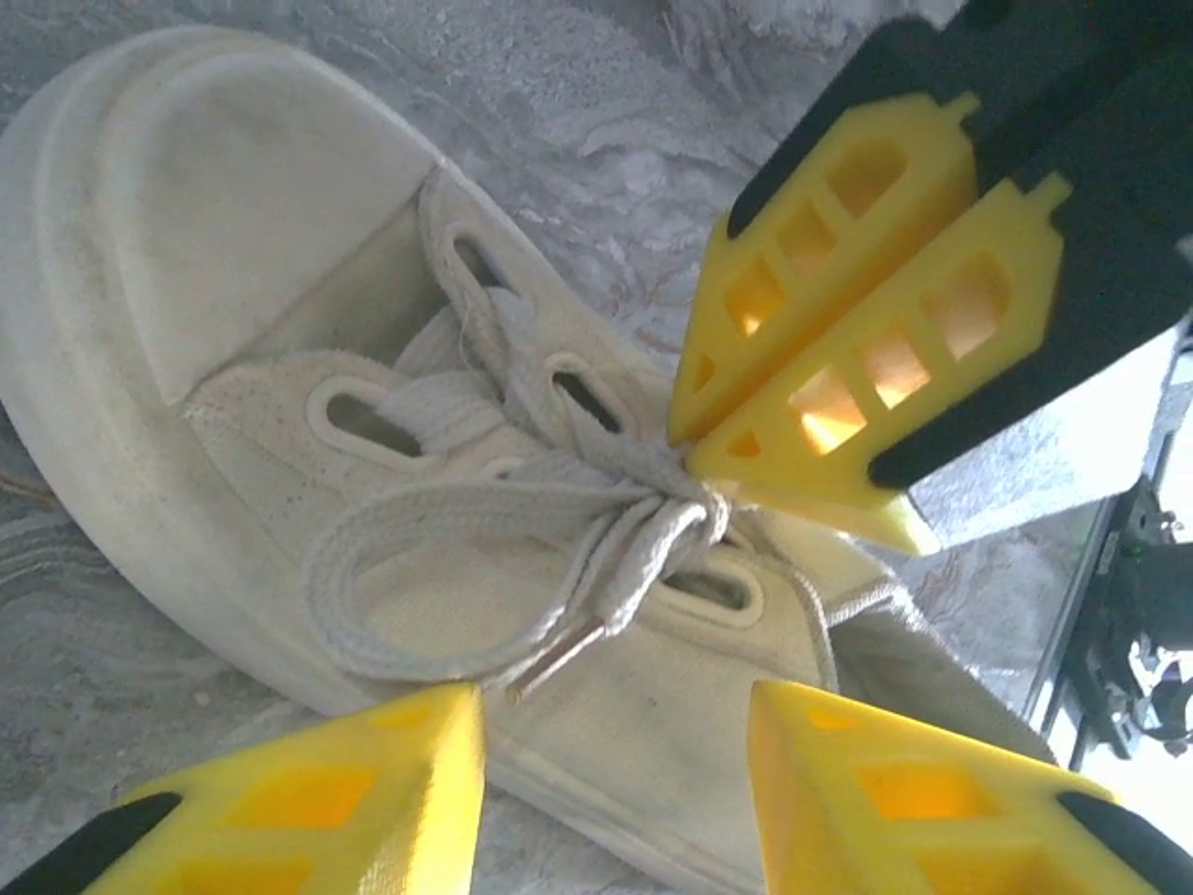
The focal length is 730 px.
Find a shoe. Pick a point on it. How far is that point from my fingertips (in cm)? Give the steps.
Where the fingertips would meet: at (615, 723), depth: about 9.3 cm
Shoe: at (304, 383), depth: about 11.7 cm
Ahead = object depth - fingertip depth = 11.7 - 9.3 = 2.4 cm
Right of the fingertips: about -5.0 cm
Down from the fingertips: about -4.6 cm
Distance = sqrt(ahead^2 + right^2 + down^2) = sqrt(2.4^2 + (-5.0)^2 + (-4.6)^2) = 7.2 cm
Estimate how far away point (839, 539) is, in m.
0.148
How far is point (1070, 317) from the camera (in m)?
0.078
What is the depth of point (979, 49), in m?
0.091
